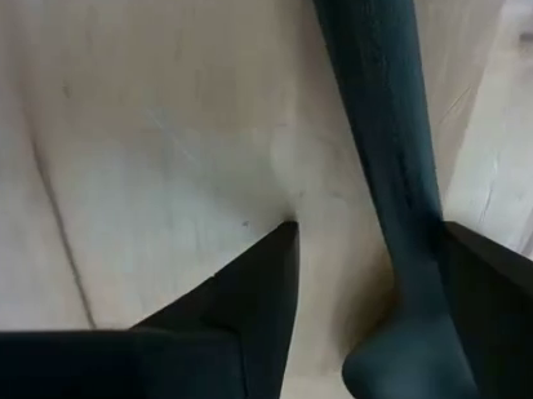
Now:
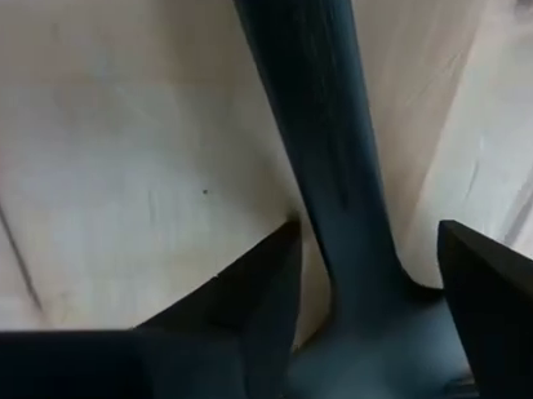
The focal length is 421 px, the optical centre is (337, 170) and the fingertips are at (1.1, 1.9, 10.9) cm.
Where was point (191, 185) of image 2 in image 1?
[228, 217]
